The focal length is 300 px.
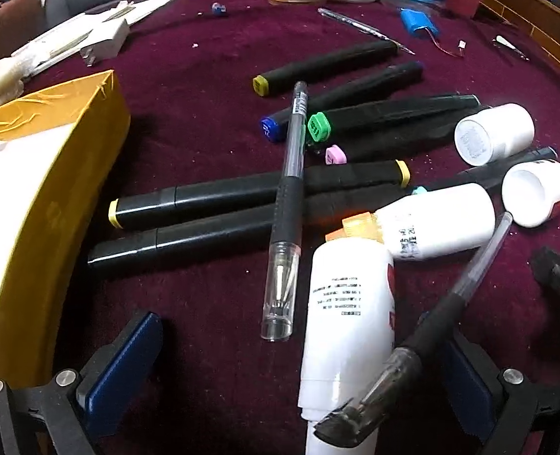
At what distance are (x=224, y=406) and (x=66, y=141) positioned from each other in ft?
0.45

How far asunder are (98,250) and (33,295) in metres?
0.04

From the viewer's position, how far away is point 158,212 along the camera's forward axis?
0.13 meters

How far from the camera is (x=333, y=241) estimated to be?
10.2 centimetres

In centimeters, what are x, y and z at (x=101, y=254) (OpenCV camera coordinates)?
(-7.9, 1.2, 11.7)

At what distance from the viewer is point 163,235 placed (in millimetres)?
117

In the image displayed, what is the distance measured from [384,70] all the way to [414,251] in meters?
0.15

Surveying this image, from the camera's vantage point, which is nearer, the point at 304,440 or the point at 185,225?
the point at 304,440

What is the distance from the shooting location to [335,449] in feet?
0.22

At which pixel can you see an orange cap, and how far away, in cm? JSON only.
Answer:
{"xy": [364, 226], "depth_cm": 10.9}

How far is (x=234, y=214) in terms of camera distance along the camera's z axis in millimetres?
122

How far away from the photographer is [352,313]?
0.09m

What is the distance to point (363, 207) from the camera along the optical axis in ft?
0.41

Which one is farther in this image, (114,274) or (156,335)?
(114,274)

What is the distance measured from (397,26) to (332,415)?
371 millimetres

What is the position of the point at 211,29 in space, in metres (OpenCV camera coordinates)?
(-0.077, -0.215, 0.273)

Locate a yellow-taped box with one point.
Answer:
[10, 217]

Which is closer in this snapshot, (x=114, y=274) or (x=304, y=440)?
(x=304, y=440)

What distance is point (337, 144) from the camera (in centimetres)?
14.3
